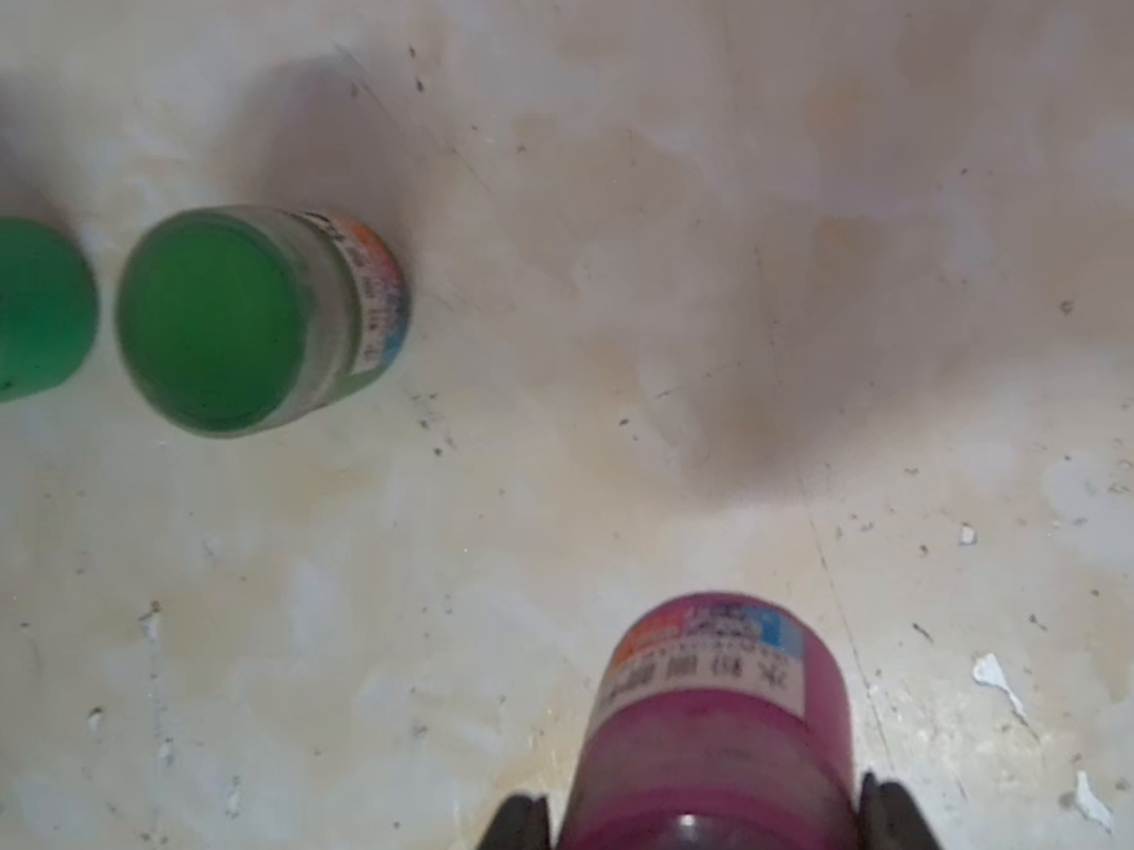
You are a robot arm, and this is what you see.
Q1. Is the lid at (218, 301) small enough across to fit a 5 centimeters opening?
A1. Yes

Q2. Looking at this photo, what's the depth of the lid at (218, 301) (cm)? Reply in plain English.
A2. 13.0 centimeters, roughly.

